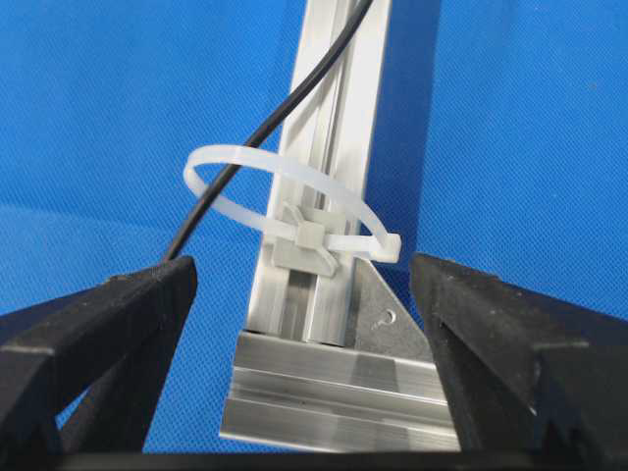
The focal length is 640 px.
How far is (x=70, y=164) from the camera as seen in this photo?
0.23 metres

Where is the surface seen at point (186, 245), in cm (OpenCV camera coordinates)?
(-4.3, 0.1, 22.4)

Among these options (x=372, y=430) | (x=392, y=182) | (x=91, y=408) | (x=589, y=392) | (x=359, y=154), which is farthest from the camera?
(x=392, y=182)

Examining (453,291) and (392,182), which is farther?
(392,182)

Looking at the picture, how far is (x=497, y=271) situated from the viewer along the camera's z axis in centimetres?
22.8

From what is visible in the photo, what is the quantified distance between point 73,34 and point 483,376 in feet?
0.69

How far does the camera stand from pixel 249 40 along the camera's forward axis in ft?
0.84

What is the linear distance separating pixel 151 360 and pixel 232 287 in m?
0.09

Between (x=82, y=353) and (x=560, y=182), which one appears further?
(x=560, y=182)

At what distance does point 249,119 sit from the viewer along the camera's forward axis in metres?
0.24

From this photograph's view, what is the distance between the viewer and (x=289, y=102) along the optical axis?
21.3 centimetres

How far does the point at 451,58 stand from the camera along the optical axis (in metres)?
0.26

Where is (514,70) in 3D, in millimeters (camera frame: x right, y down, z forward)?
(82, -70, 256)

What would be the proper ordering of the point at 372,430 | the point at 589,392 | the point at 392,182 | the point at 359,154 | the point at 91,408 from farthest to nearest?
1. the point at 392,182
2. the point at 359,154
3. the point at 372,430
4. the point at 91,408
5. the point at 589,392

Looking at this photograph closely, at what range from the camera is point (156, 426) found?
0.20 m

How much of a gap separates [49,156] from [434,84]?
14.9cm

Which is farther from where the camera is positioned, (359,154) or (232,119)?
(232,119)

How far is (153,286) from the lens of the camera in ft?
0.41

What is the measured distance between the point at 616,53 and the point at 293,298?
174mm

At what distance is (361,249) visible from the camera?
0.19 metres

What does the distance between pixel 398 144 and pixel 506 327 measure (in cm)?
15.6

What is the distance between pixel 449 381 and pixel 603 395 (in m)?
0.06

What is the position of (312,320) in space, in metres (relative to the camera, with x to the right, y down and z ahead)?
(0.001, 0.023, 0.189)
